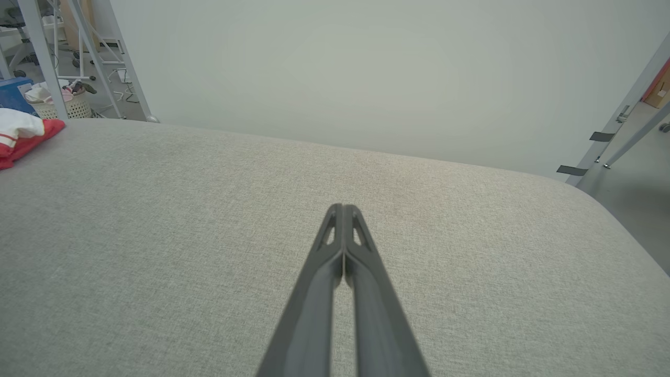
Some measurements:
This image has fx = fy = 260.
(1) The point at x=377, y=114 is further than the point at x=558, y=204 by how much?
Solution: 10.3 inches
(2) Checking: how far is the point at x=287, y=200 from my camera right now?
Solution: 12.6 inches
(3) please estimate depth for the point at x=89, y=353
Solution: 7.3 inches
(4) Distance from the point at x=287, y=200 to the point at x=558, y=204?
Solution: 15.4 inches
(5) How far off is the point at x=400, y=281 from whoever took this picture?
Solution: 9.6 inches
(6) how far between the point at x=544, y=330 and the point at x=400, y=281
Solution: 5.0 inches
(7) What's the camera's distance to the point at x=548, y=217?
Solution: 13.3 inches
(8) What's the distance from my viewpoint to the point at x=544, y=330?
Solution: 8.5 inches
